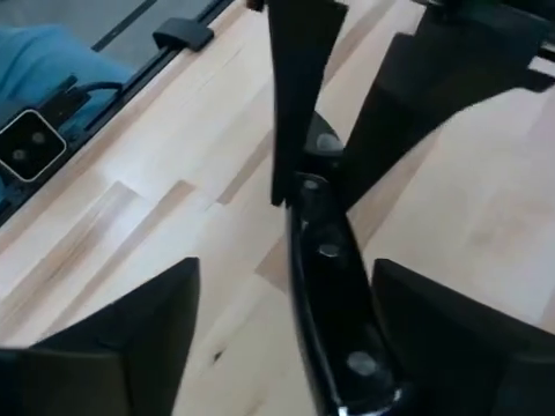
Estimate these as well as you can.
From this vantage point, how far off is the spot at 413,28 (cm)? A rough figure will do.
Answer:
~30 cm
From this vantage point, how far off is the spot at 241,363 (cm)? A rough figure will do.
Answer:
~19 cm
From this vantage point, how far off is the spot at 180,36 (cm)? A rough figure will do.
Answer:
~33 cm
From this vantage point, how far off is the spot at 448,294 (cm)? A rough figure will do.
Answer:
~8 cm
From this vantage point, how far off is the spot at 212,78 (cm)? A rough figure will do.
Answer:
~31 cm
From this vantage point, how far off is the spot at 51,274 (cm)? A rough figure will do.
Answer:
~24 cm
